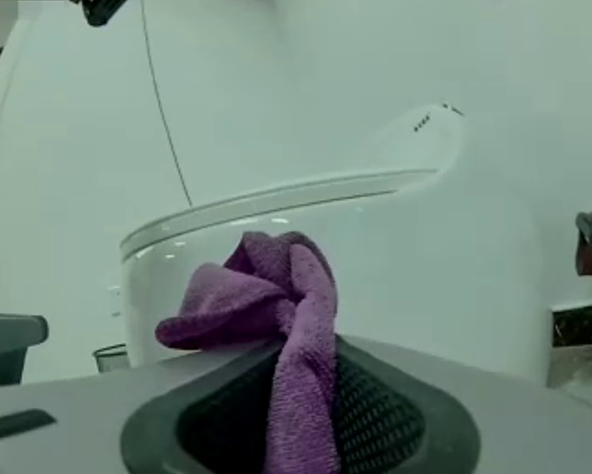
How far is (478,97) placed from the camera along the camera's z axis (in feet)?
1.984

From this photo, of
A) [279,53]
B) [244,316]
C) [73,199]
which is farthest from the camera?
[279,53]

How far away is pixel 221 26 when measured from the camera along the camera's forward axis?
4.217ft

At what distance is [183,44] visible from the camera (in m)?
1.159

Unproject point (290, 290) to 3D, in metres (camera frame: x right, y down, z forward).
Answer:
(-0.002, 0.023, 0.117)

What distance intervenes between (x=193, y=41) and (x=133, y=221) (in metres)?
1.011

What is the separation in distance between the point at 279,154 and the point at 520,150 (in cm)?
95.2

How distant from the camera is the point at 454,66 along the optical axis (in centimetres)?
63.6

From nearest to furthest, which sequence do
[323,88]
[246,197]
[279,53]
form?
1. [246,197]
2. [323,88]
3. [279,53]

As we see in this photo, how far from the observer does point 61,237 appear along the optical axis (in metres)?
0.798

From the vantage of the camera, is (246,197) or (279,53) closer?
(246,197)

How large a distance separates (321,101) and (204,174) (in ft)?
2.222

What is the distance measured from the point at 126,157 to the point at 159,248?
0.966 meters

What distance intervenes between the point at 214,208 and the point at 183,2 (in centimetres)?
178.6

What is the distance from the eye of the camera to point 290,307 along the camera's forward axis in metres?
0.113

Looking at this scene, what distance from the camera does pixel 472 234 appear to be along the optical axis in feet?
0.907

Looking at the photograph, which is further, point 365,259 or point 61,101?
point 61,101

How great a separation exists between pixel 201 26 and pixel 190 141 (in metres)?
0.787

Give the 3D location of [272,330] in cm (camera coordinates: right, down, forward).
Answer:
(-1.0, 4.0, 11.5)

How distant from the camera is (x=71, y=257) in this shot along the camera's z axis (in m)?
0.802

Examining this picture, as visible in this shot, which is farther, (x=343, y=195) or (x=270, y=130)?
(x=270, y=130)

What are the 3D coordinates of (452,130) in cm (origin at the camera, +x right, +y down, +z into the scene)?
(24.4, -16.0, 36.9)

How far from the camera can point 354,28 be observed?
940 millimetres
